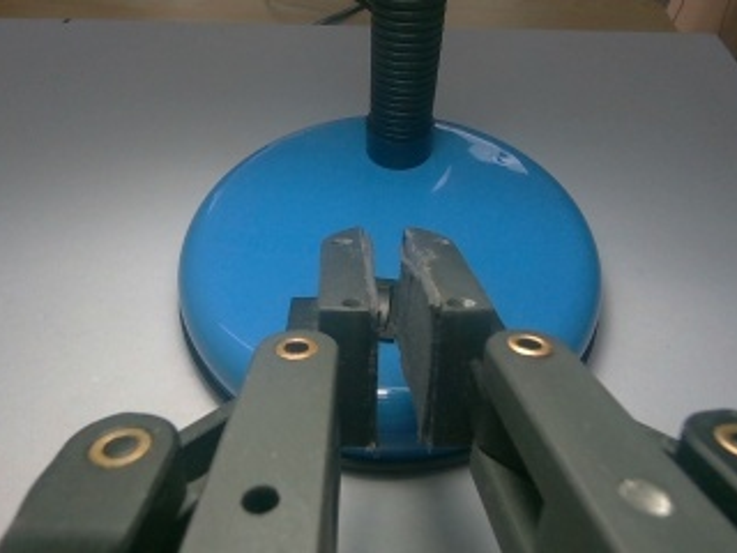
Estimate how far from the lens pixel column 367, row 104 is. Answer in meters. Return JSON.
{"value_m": 0.259}
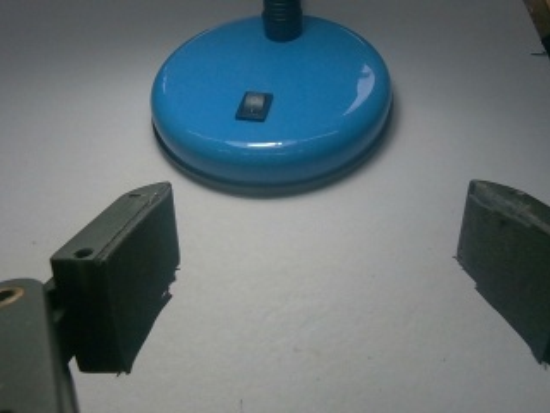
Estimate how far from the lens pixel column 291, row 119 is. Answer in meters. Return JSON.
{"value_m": 0.189}
